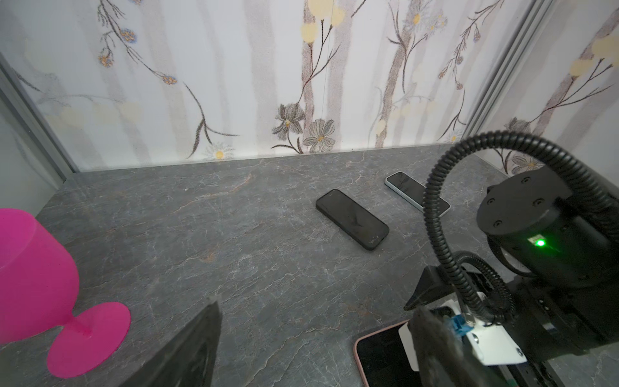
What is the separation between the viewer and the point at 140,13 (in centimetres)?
38.9

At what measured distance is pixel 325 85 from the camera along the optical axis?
0.57m

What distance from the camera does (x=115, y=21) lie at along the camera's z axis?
38.5 cm

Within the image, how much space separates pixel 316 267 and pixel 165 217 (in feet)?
0.96

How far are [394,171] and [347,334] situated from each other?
0.43 meters

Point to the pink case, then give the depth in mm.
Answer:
[360,348], 275 mm

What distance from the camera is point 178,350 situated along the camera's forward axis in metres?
0.07

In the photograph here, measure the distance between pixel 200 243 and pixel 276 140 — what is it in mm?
338

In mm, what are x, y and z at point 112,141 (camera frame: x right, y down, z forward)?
(-460, -105, 486)

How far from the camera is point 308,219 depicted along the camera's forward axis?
0.44m

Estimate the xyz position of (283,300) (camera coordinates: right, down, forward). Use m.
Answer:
(-0.048, 0.150, 0.316)

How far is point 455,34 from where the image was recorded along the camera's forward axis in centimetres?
60.4

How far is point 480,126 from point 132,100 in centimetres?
104.9

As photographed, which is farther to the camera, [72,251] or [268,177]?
[268,177]

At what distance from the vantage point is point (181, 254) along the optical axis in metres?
0.35

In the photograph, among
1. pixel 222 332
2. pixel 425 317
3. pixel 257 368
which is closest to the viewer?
pixel 425 317

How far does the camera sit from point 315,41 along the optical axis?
1.660ft

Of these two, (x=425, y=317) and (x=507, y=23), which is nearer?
(x=425, y=317)
